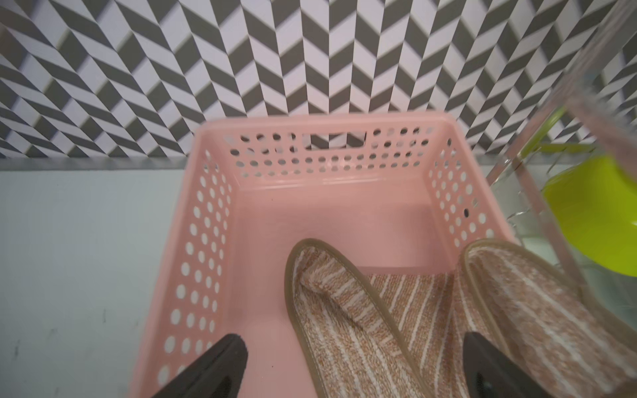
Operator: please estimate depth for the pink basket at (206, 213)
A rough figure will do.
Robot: 0.22 meters.
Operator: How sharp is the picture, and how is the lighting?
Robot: Slightly hazy and soft, with dim, even light
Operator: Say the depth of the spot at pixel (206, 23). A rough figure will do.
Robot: 0.21 meters.
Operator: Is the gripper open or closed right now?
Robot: The gripper is open, with its two dark fingertips spread well apart.
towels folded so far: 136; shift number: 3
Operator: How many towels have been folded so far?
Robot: So far, 136 towels have been folded.
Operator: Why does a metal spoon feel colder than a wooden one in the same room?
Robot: Metal conducts heat away from your hand faster than wood does, so it feels colder.
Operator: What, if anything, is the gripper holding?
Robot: Nothing that can be seen
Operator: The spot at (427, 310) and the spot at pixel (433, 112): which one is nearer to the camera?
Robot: The spot at (427, 310).
